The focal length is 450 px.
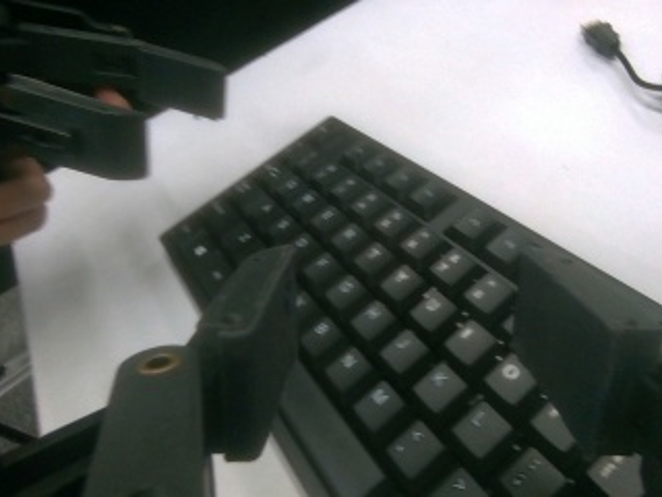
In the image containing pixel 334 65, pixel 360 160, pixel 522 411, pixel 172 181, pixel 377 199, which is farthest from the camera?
pixel 334 65

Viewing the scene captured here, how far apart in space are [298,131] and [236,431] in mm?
272

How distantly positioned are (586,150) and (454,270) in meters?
0.12

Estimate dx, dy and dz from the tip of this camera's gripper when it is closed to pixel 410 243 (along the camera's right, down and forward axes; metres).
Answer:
(0.017, -0.009, 0.079)

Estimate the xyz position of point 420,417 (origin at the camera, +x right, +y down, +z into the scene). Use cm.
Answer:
(3.0, 5.7, 14.9)

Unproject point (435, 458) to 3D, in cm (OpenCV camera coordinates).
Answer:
(3.2, 6.4, 13.4)

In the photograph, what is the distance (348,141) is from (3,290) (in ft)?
4.46

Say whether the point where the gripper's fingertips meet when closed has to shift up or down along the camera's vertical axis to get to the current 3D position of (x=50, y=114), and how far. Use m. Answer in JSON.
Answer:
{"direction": "up", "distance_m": 0.048}

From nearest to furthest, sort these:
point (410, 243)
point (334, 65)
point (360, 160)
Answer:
1. point (410, 243)
2. point (360, 160)
3. point (334, 65)

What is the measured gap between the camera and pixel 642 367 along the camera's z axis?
0.07 m

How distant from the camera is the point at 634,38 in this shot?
0.27 metres

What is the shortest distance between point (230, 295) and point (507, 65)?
0.948ft

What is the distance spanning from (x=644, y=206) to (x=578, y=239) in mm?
35

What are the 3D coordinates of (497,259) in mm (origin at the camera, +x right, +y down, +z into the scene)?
(66, 5, 172)

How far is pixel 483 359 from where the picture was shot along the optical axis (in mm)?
148

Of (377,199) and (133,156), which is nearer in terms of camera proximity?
(133,156)

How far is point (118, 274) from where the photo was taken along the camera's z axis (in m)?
0.28

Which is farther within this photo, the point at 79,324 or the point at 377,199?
the point at 79,324

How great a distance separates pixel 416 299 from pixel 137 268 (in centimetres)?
17.7

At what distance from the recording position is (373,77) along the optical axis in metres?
0.34

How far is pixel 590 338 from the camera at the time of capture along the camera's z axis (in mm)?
70

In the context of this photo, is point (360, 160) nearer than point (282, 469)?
No

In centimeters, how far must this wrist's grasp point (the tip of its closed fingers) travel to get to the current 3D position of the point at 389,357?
5.9

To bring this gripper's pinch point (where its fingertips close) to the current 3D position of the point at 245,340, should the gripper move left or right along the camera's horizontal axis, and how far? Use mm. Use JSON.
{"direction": "left", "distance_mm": 30}

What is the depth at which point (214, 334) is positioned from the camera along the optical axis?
6.9 centimetres

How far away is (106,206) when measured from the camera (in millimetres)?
330

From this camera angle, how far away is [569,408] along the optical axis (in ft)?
0.25
